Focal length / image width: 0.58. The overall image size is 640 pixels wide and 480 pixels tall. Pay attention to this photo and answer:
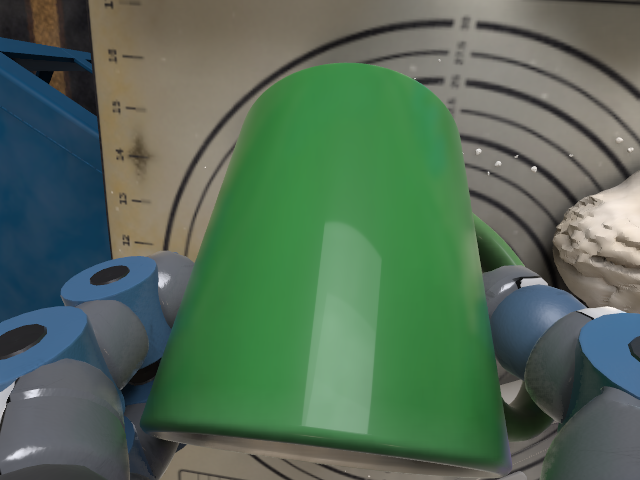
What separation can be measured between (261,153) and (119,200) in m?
0.166

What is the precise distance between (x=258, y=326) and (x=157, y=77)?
184 millimetres

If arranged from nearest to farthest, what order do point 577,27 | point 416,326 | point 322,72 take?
point 416,326, point 322,72, point 577,27

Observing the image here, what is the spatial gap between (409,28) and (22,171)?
36.2cm

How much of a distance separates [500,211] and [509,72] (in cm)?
6.7

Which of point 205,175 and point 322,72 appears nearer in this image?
point 322,72

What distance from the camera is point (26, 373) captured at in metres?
0.061

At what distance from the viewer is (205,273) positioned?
8.0cm

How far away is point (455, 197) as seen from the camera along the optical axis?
0.091 m

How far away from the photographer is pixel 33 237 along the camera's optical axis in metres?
0.369

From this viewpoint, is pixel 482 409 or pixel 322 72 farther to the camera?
pixel 322 72

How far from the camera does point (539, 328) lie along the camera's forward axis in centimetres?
8.4

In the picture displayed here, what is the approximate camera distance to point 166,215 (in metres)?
0.221

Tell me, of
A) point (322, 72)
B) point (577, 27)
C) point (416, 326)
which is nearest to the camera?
point (416, 326)

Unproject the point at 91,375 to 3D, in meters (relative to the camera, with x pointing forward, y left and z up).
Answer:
(0.065, 0.039, -0.023)

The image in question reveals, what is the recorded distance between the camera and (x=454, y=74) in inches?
7.21

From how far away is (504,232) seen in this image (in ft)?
0.662

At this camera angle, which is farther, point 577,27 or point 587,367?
point 577,27

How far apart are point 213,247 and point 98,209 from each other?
326 mm

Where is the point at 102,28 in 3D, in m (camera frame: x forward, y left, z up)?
(0.196, 0.112, 0.109)

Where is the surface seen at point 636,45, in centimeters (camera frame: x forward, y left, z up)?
(17.1, -14.3, 8.8)

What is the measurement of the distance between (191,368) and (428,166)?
0.066 meters

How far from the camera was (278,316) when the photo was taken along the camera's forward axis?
0.210 ft
